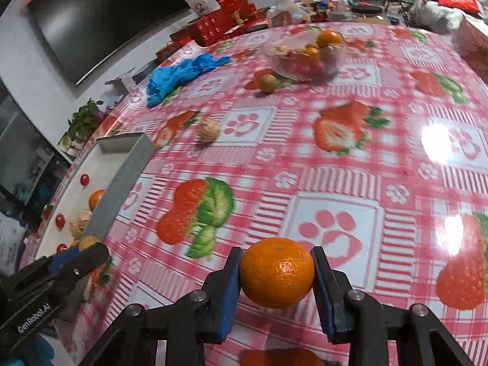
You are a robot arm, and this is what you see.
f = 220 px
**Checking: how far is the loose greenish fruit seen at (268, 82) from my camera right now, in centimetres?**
26.9 centimetres from the camera.

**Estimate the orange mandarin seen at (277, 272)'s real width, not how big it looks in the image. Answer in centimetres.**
It's about 3.6 centimetres across.

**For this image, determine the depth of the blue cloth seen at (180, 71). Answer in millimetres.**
The camera is 393 millimetres from the blue cloth seen at (180, 71).

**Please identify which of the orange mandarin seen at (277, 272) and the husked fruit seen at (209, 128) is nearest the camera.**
The orange mandarin is closest.

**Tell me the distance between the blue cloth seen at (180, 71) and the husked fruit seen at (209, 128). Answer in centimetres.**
Straight line: 28.2 centimetres.

